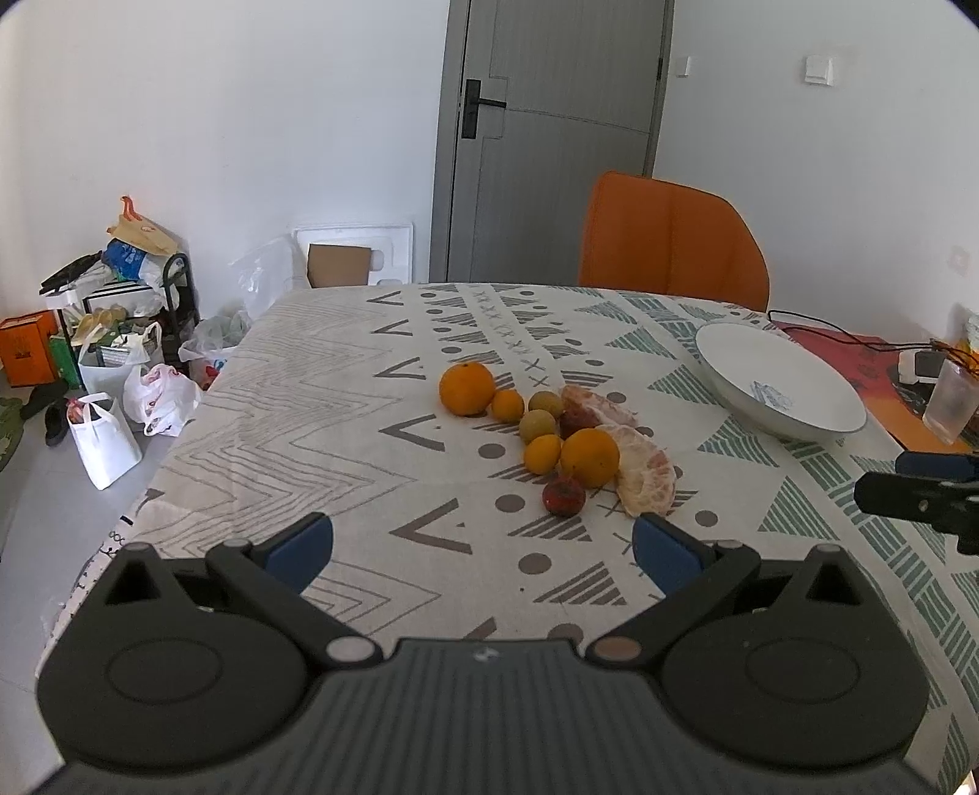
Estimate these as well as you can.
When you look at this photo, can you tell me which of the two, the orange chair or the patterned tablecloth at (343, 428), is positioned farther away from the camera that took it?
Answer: the orange chair
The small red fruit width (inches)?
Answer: 1.1 inches
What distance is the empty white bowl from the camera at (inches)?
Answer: 16.7 inches
